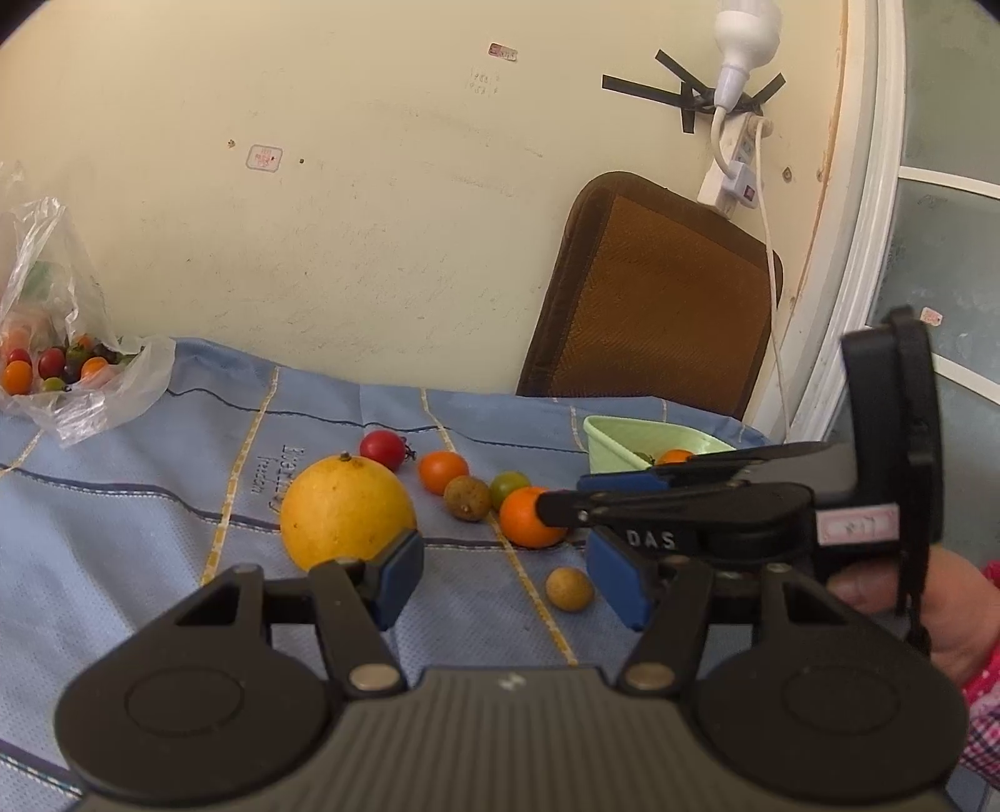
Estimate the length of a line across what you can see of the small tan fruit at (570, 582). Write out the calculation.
Physical size ≈ 2.4 cm
Opposite edges: (570, 566), (570, 613)
Apparent size = 613 − 566 = 47 px
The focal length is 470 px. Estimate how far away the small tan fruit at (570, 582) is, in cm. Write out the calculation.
Depth = focal length × physical size / apparent size = 470 × 2.4 / 47 = 24.0 cm
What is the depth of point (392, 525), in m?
0.193
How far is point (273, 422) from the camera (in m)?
0.335
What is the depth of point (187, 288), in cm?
37.3
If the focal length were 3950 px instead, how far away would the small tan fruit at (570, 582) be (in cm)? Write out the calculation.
Depth = focal length × physical size / apparent size = 3950 × 2.4 / 47 = 201.7 cm
